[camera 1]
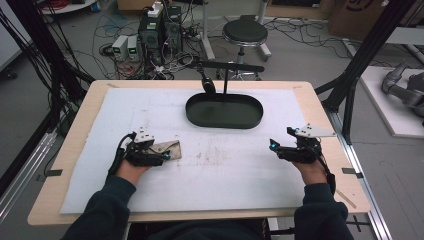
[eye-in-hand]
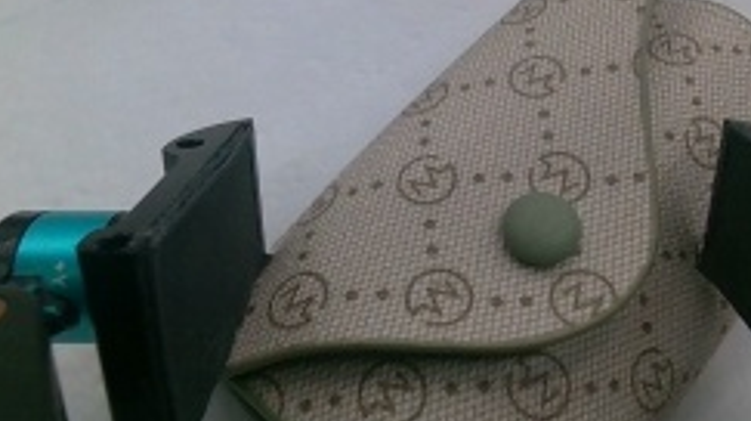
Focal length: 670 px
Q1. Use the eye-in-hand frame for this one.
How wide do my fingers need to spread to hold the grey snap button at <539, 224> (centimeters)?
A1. 1.1

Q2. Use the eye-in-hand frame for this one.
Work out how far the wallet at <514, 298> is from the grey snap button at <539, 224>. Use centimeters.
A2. 1.0

